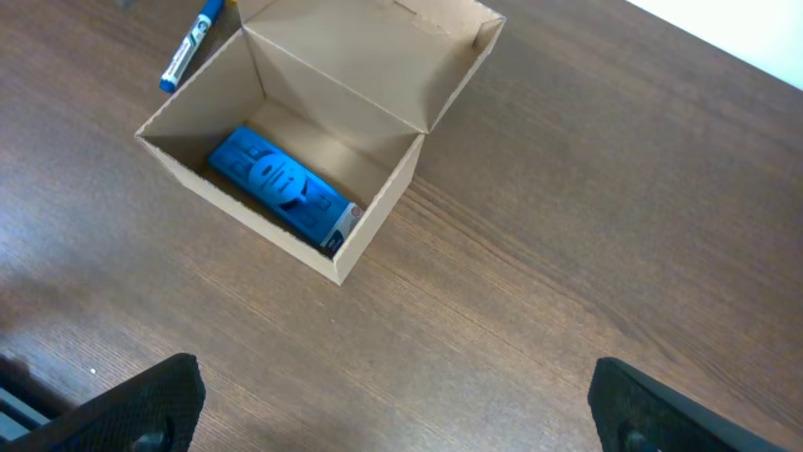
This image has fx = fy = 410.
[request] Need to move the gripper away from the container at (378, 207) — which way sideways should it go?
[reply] right
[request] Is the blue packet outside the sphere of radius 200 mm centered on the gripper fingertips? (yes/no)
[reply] yes
